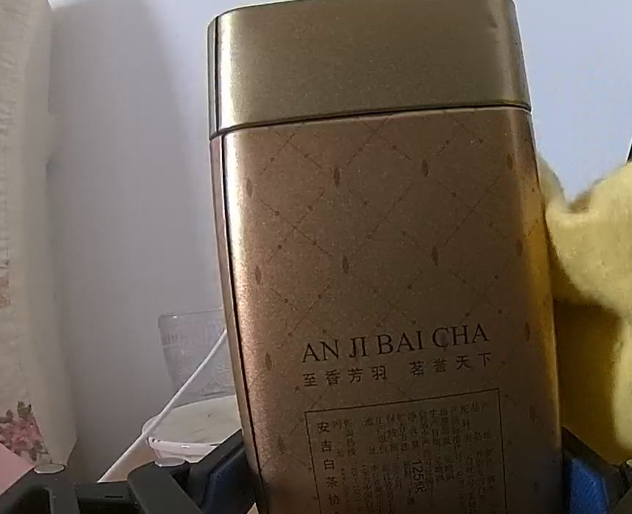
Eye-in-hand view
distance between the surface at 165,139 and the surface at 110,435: 38.4 cm.
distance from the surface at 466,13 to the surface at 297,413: 8.7 cm.
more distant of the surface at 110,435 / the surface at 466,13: The surface at 110,435.
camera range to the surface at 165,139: 71.0 cm.
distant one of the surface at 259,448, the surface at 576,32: The surface at 576,32.
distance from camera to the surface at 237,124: 10.8 cm.
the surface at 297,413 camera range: 10.6 cm.
